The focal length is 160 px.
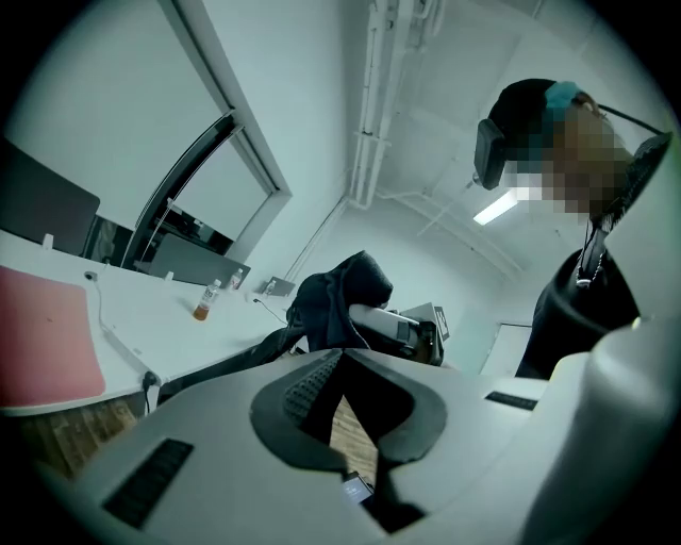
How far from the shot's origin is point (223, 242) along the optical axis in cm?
131.4

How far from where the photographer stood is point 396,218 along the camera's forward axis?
2.61 m

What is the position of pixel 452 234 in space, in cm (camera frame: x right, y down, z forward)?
(207.2, -72.0, 258.0)

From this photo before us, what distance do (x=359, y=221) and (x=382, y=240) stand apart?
19.42 inches

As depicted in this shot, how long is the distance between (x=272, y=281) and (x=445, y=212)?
292.6 centimetres

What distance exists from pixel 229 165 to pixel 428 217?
288.6cm

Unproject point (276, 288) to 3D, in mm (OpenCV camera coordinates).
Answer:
(-791, 190, 1877)

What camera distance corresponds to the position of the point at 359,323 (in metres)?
0.14

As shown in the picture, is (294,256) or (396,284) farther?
(396,284)

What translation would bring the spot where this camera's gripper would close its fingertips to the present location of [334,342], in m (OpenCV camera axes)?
(-0.013, 0.007, 0.025)

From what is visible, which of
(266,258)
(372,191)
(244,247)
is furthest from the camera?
(372,191)

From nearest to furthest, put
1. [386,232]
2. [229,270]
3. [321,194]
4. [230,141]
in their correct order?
[230,141] → [229,270] → [321,194] → [386,232]

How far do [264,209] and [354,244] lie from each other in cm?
150.9

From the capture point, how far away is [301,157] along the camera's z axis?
1230 millimetres

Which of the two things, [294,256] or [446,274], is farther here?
[446,274]

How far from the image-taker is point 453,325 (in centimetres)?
238.3

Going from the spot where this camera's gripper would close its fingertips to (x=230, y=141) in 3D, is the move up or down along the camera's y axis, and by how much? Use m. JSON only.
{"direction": "up", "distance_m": 0.944}

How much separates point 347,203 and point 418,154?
4.423ft

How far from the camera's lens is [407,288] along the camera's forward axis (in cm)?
246.5

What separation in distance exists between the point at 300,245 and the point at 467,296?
296.7cm

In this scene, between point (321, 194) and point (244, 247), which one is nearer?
point (244, 247)

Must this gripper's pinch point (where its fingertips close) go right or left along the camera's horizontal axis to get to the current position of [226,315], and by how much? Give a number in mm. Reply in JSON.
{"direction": "left", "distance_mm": 681}

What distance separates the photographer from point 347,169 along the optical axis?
2091mm

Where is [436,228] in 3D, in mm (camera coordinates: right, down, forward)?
(1734, -819, 2594)

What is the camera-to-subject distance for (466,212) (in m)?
2.24

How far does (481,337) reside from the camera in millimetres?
2335

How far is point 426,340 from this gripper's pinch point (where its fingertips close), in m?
0.13
